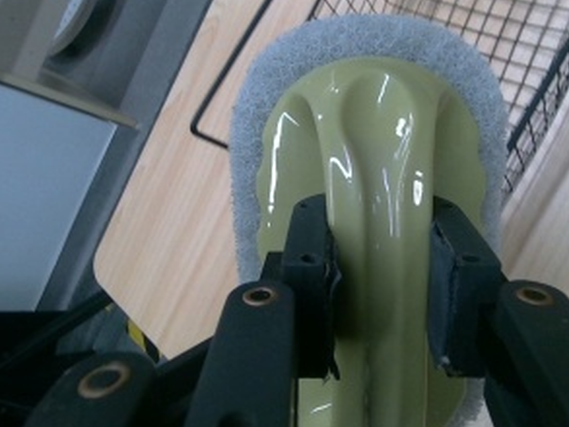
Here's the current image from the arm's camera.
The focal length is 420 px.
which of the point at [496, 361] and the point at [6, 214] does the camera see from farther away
the point at [6, 214]

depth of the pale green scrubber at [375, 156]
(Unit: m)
around 0.086 metres

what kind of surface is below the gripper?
there's a light wood-look tabletop under it.

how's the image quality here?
a bit soft and grainy

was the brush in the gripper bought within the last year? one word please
unknown

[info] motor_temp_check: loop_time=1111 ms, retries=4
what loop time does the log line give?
the log gives a loop time of 1111 ms.

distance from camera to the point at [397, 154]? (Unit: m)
around 0.084 metres

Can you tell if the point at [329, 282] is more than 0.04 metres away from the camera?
yep

